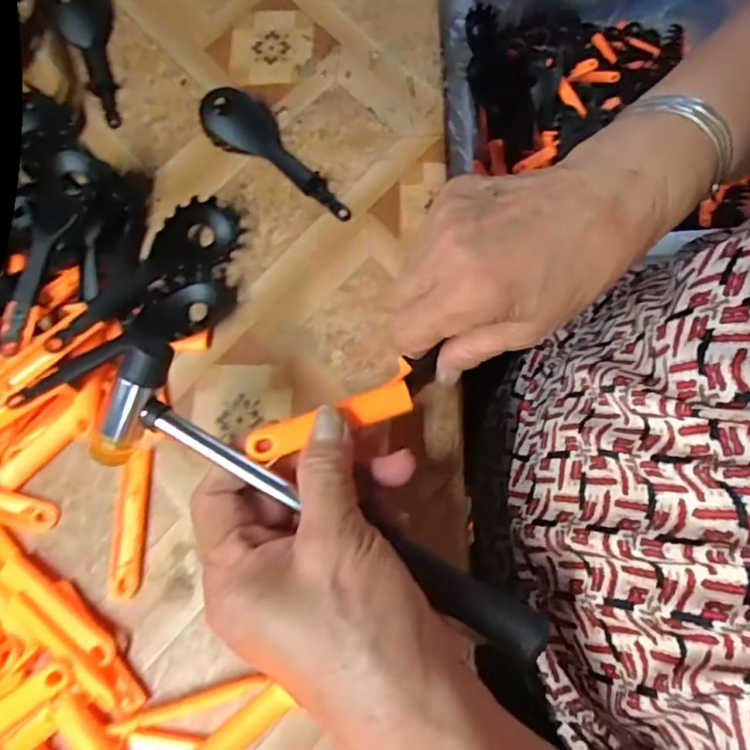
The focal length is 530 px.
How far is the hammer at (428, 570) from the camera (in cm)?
22.5
